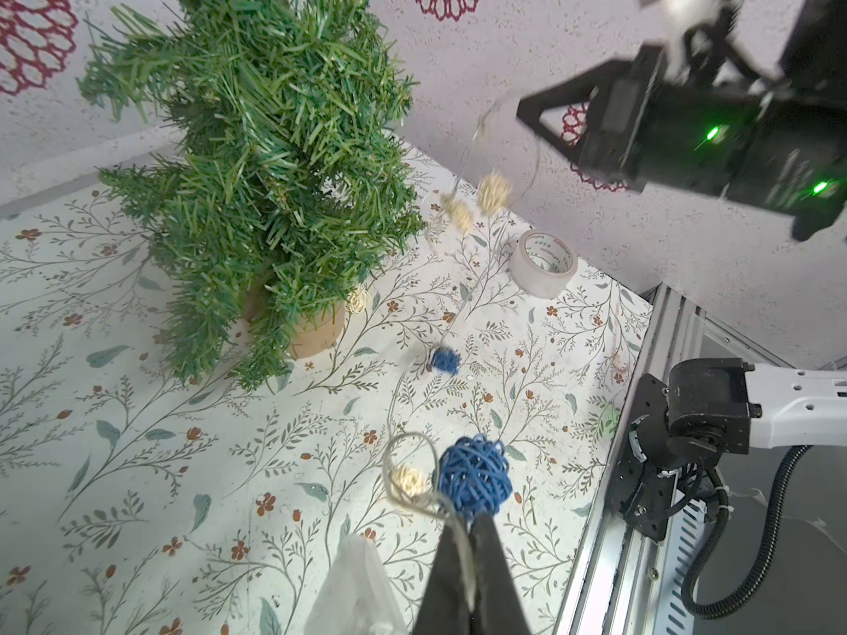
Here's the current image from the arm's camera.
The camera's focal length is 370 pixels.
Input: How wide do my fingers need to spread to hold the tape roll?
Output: 93 mm
